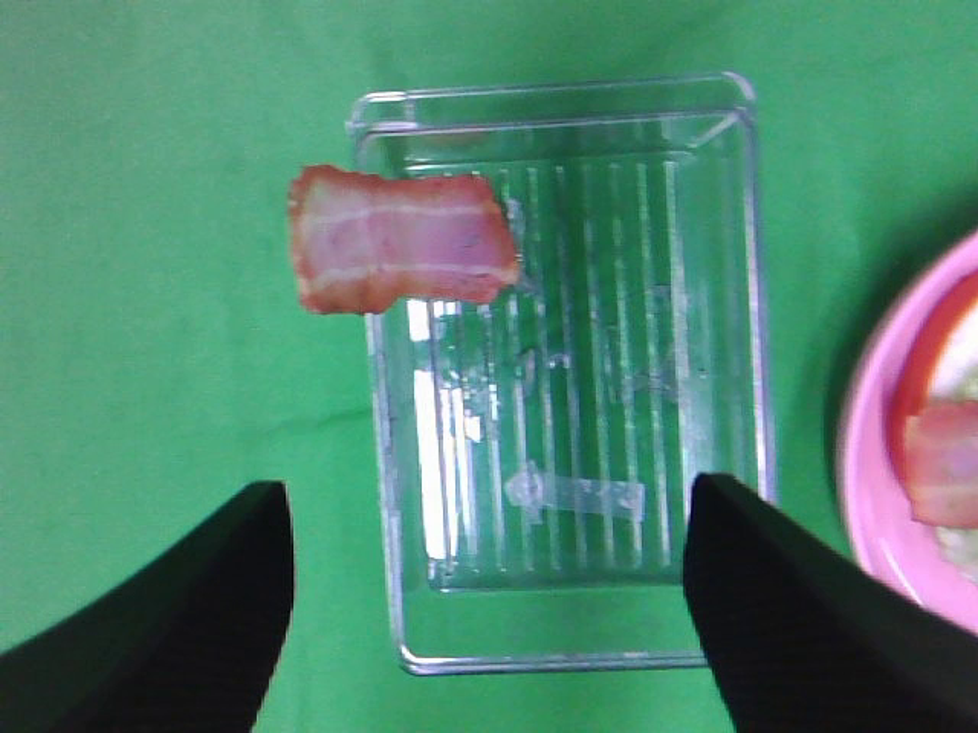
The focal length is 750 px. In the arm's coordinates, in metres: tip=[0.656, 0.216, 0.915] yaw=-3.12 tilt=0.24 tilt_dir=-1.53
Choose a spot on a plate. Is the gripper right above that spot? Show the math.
Plate: pixel (894, 548)
Going straight down, the gripper lands at: (478, 356)
Gap right in the picture ≈ 0.162 m
Gap up in the picture ≈ -0.069 m
Picture right, in the arm's axes = (cos(yaw), sin(yaw)) = (cos(-3.12), sin(-3.12)) = (-1.000, -0.022)
Picture up, in the arm's axes = (-sin(yaw), cos(yaw)) = (0.022, -1.000)
Move = gap right × picture right + gap up × picture up = 0.162 × (-1.000, -0.022) + (-0.069) × (0.022, -1.000) = (-0.164, 0.065) m
New position = tip + move = (0.656, 0.216) + (-0.164, 0.065) = (0.492, 0.281) m
Distance to move = √((-0.164)² + 0.065²) = 0.176 m
Lined up (within 0.02 m)? 0.176 ≥ 0.02, so no
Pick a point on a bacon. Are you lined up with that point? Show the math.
Bacon: pixel (378, 240)
Going straight down, the gripper lands at: (478, 356)
Gap right in the picture ≈ -0.035 m
Gap up in the picture ≈ 0.046 m
Picture right, in the arm's axes = (cos(yaw), sin(yaw)) = (cos(-3.12), sin(-3.12)) = (-1.000, -0.022)
Picture up, in the arm's axes = (-sin(yaw), cos(yaw)) = (0.022, -1.000)
Move = gap right × picture right + gap up × picture up = -0.035 × (-1.000, -0.022) + 0.046 × (0.022, -1.000) = (0.036, -0.045) m
New position = tip + move = (0.656, 0.216) + (0.036, -0.045) = (0.692, 0.171) m
Distance to move = √(0.036² + (-0.045)²) = 0.058 m
Lined up (within 0.02 m)? 0.058 ≥ 0.02, so no
